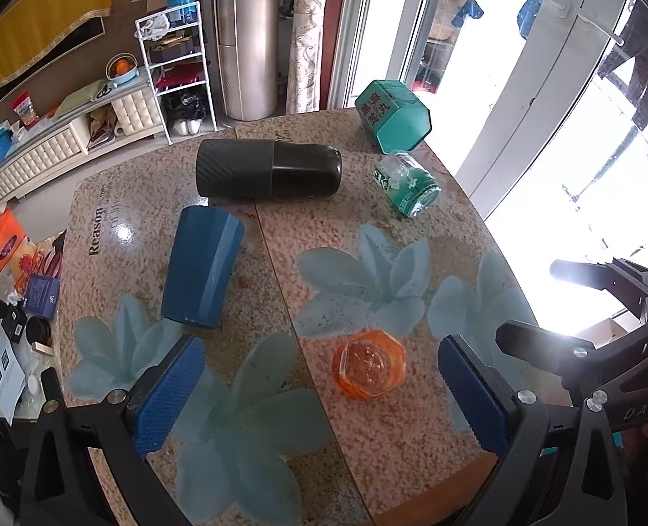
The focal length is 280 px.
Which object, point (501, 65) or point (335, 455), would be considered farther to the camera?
point (501, 65)

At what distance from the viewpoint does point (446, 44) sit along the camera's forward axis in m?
1.24

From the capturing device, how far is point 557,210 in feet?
1.78

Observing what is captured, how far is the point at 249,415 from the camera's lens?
0.24 meters

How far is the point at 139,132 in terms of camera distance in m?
1.33

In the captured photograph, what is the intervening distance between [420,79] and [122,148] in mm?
2053

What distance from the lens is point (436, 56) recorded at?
4.375 feet

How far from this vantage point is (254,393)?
255mm

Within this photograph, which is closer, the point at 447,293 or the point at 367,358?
the point at 367,358

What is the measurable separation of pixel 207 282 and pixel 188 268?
0.93 inches

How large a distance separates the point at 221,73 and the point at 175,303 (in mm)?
1545

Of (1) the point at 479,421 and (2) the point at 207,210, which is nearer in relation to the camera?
(1) the point at 479,421

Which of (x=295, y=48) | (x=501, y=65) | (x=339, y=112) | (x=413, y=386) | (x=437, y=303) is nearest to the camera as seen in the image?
(x=413, y=386)

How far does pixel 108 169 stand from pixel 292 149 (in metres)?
0.35

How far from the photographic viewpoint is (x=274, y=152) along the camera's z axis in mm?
305

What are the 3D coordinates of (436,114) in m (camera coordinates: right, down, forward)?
(0.777, -1.025, 1.629)

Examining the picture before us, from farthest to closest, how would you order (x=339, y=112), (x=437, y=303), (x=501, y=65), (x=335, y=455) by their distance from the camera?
(x=501, y=65)
(x=339, y=112)
(x=437, y=303)
(x=335, y=455)

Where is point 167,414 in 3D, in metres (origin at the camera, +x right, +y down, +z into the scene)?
(-0.053, 0.051, 0.073)

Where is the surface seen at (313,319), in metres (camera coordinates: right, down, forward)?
(-0.011, 0.061, 0.297)

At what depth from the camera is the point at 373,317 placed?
30.5cm

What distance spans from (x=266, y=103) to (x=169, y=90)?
0.59 m

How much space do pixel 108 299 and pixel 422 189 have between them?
0.42 metres

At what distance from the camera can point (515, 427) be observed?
0.180ft
